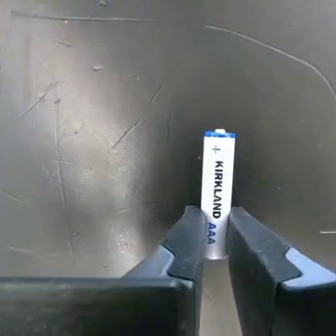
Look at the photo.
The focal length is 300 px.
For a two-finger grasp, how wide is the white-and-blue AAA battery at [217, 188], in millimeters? 10 mm.
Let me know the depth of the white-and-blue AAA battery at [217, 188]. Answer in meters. 0.098 m.
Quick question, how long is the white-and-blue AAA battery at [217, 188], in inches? 1.7 in.
